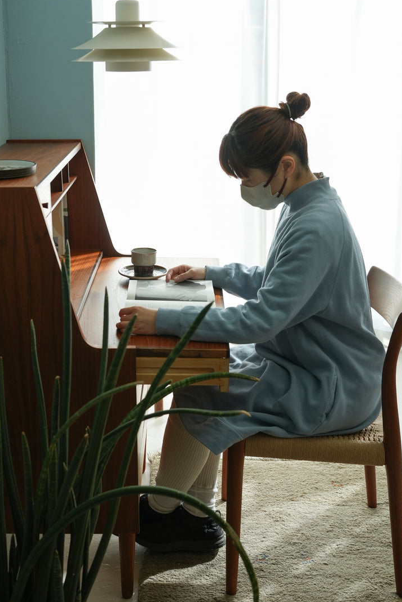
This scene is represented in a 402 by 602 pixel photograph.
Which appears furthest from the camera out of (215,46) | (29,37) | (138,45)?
(215,46)

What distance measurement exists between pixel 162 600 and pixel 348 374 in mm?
713

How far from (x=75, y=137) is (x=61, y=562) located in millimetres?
1658

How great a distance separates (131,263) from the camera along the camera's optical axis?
2.21m

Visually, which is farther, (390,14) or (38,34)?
(390,14)

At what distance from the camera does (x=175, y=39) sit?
120 inches

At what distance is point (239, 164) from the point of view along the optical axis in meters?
1.73

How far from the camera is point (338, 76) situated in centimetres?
315

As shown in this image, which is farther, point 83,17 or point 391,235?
point 391,235

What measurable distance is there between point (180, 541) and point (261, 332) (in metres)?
0.68

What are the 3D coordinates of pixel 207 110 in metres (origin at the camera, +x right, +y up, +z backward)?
(0.03, 0.86, -3.13)

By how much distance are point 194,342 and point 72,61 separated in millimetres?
1055

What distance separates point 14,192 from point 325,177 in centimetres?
77

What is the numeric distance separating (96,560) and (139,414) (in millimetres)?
267

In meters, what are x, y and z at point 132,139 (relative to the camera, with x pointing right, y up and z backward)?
(-0.31, 0.73, -3.15)

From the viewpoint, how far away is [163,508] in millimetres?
1922

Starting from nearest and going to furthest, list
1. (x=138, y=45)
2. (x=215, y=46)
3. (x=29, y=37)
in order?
(x=138, y=45) < (x=29, y=37) < (x=215, y=46)

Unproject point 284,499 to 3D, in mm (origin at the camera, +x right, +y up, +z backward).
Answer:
(255, -609, -2215)

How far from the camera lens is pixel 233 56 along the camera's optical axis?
3076 mm

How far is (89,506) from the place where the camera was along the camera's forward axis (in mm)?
984

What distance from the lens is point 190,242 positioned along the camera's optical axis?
3299 mm

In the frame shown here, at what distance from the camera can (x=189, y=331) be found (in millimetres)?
994

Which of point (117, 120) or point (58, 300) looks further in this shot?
point (117, 120)
